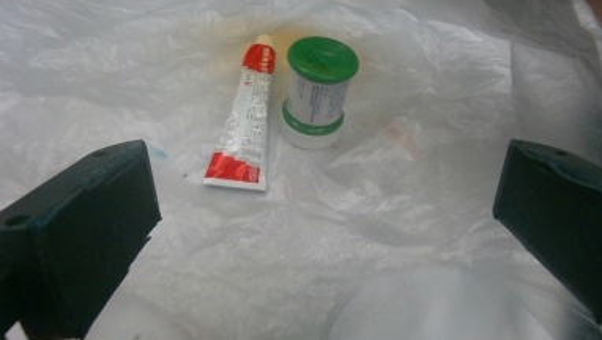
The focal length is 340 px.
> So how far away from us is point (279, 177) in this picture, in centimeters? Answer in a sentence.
From the viewpoint of this photo, point (279, 177) is 19.6cm away.
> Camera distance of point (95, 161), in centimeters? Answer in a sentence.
The camera's distance to point (95, 161) comes out to 7.3cm.
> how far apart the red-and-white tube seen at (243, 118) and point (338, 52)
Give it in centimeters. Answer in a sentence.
Taking depth into account, the red-and-white tube seen at (243, 118) and point (338, 52) are 6.8cm apart.
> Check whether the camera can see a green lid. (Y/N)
Y.
